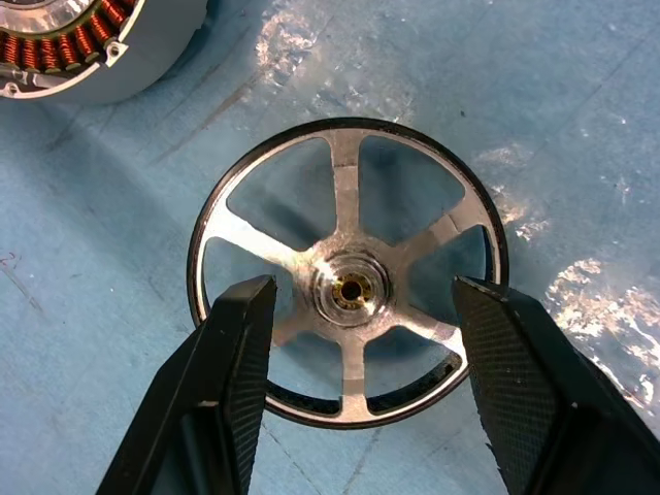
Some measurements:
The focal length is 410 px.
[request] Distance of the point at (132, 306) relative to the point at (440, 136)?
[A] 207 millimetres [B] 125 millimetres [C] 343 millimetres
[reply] B
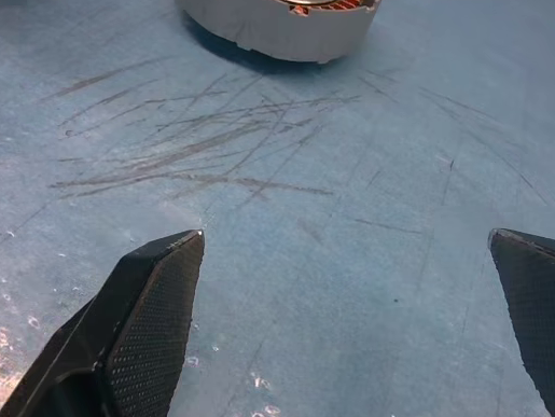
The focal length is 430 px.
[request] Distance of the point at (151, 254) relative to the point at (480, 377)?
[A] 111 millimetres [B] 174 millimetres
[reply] A
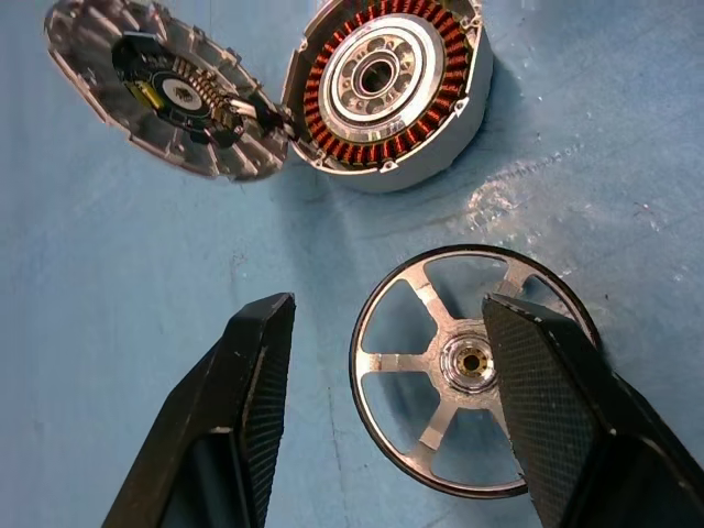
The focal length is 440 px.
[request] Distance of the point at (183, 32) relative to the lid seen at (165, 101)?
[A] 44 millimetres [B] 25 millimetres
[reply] A
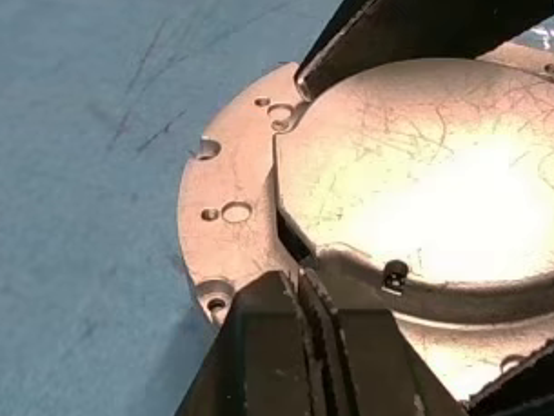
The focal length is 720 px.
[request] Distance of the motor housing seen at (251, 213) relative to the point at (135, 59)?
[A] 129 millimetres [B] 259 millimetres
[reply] A
